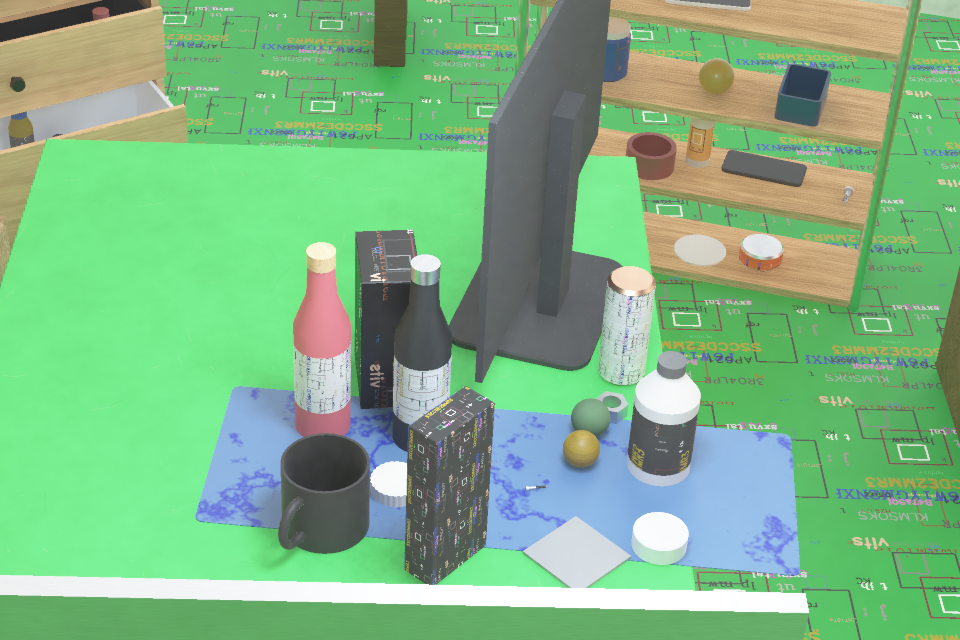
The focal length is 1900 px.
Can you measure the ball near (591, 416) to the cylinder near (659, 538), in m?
A string stretched from the ball near (591, 416) to the cylinder near (659, 538) would measure 0.18 m.

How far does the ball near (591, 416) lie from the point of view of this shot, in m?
The photo places the ball near (591, 416) at a depth of 2.04 m.

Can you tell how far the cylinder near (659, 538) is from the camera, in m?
Measured from the camera, the cylinder near (659, 538) is 1.92 m away.

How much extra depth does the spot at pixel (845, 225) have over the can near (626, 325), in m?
Seen from the camera, the spot at pixel (845, 225) lies further off than the can near (626, 325) by about 1.48 m.

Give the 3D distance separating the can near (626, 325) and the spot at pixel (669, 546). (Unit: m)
The distance from the can near (626, 325) to the spot at pixel (669, 546) is 0.28 m.

